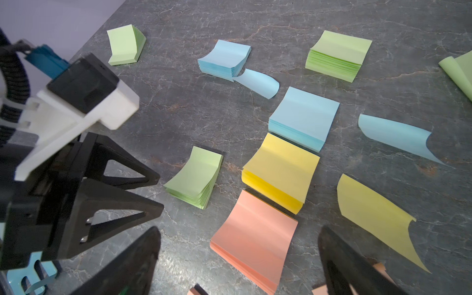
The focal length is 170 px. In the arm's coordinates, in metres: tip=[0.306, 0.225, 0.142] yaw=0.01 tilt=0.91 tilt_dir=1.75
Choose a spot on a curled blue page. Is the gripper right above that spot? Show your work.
Curled blue page: at (397, 134)
Spot straight below the gripper: (258, 231)
Offset right in the image: about 0.182 m
Offset up in the image: about 0.106 m
Image right, in the arm's axes = (cos(yaw), sin(yaw)) = (cos(0.01), sin(0.01)) = (1.000, 0.010)
Image up, in the arm's axes = (-sin(yaw), cos(yaw)) = (-0.010, 1.000)
Move = offset right * image right + offset up * image up = 0.182 * (1.000, 0.010) + 0.106 * (-0.010, 1.000) = (0.181, 0.108) m
Goal = tip + move = (0.306, 0.225) + (0.181, 0.108) = (0.487, 0.333) m
Distance to move = sqrt(0.181^2 + 0.108^2) = 0.211 m
Lined up (within 0.02 m)? 0.211 >= 0.02, so no
